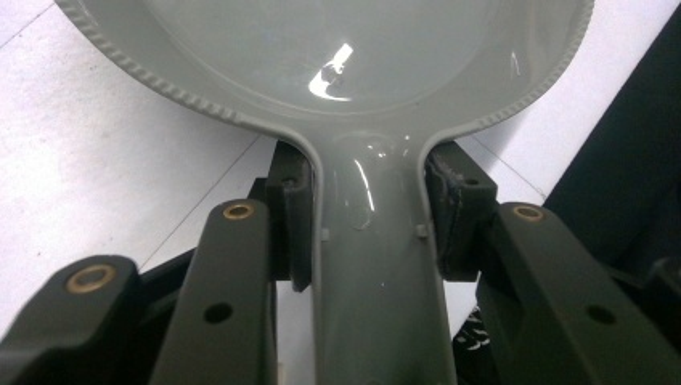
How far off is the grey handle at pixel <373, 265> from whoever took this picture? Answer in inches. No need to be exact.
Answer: The depth is 4 inches.
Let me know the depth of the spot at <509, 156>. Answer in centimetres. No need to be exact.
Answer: About 15 centimetres.
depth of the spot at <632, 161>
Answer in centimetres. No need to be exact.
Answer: The camera is 17 centimetres from the spot at <632, 161>.
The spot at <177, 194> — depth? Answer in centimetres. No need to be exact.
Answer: Roughly 13 centimetres from the viewpoint.
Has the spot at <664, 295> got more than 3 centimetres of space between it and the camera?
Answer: yes
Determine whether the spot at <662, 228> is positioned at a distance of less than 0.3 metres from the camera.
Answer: yes
